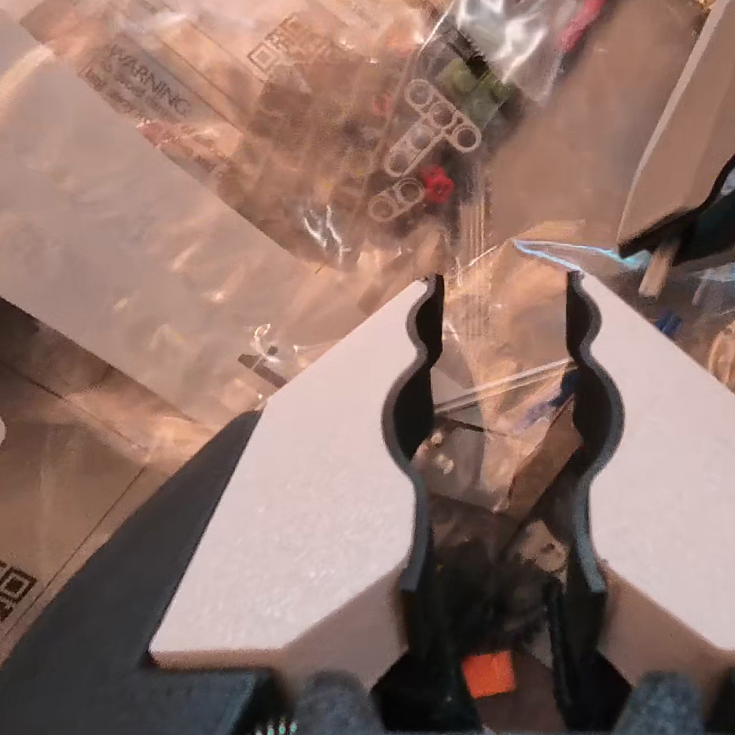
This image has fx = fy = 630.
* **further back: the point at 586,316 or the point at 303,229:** the point at 303,229
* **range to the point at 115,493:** 15.9 centimetres
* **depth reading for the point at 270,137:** 15.2 centimetres
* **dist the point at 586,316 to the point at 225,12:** 10.7 centimetres
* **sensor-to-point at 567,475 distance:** 14.8 centimetres
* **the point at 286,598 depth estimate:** 7.2 centimetres
